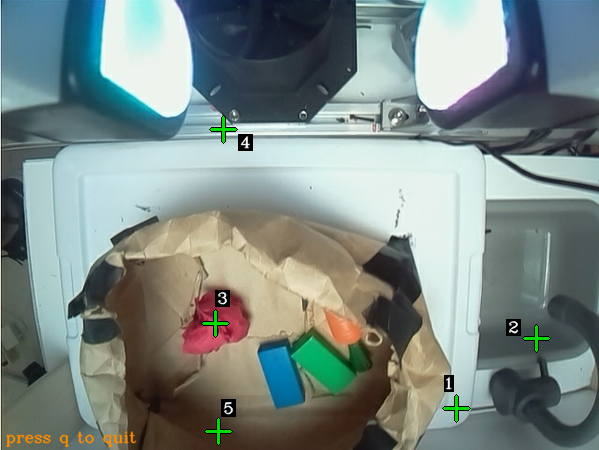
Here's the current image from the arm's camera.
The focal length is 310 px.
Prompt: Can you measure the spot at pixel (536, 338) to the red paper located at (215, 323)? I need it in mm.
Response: 356 mm

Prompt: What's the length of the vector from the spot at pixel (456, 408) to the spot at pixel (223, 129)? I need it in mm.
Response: 373 mm

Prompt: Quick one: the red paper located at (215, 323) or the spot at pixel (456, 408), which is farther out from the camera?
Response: The spot at pixel (456, 408)

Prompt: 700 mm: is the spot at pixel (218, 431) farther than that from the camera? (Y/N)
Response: N

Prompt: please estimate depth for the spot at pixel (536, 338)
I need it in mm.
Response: 340 mm

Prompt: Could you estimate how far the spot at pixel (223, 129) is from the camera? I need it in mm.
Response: 291 mm

